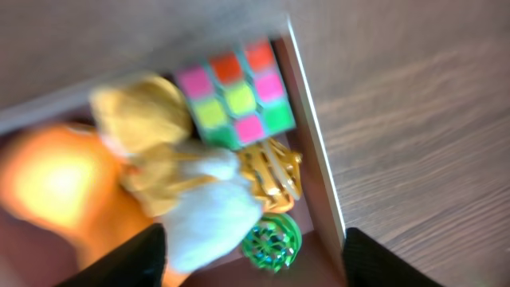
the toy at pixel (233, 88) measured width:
5.6 centimetres
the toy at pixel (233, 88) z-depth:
14.9 centimetres
